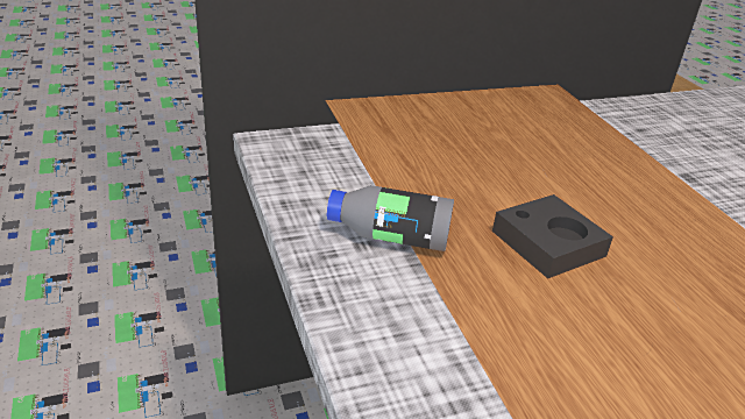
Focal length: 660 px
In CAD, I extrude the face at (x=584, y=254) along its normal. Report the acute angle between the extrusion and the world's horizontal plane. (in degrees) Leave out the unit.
1

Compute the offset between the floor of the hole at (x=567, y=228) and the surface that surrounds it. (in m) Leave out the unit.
0.013

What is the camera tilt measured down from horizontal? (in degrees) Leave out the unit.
34

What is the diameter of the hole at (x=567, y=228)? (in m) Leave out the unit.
0.039

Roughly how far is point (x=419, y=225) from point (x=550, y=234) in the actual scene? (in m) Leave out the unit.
0.127

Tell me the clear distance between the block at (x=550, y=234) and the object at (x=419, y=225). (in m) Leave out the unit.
0.044

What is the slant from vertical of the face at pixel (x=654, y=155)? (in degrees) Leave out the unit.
89

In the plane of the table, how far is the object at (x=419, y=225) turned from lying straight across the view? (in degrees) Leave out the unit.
12

